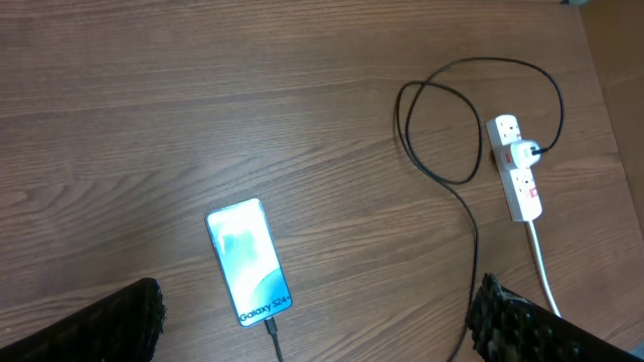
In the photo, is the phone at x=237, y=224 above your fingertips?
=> Yes.
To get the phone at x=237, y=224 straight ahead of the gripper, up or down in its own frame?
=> Move down.
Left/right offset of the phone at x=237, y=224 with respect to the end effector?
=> From here, 115 millimetres left.
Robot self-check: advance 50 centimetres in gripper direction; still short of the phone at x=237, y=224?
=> No
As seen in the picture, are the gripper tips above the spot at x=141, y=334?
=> Yes.
